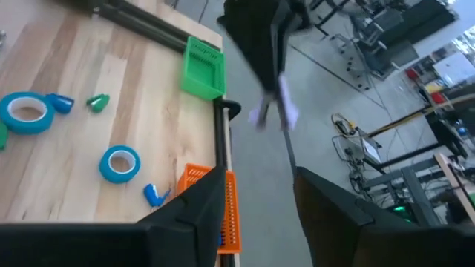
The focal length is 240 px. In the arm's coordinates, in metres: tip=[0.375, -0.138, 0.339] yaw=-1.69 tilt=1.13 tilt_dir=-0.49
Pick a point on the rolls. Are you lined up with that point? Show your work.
Rolls: at (119, 163)
Where the gripper would land, going straight down: below the picture
Offset right in the picture ≈ -0.008 m
Offset up in the picture ≈ 0.162 m
Picture right, in the arm's axes = (cos(yaw), sin(yaw)) = (cos(-1.69), sin(-1.69)) = (-0.119, -0.993)
Picture up, in the arm's axes = (-sin(yaw), cos(yaw)) = (0.993, -0.119)
Move = offset right × picture right + offset up × picture up = -0.008 × (-0.119, -0.993) + 0.162 × (0.993, -0.119) = (0.162, -0.011) m
New position = tip + move = (0.375, -0.138) + (0.162, -0.011) = (0.537, -0.149) m
Distance to move = √(0.162² + (-0.011)²) = 0.162 m
Lined up (within 0.02 m)? 0.162 ≥ 0.02, so no
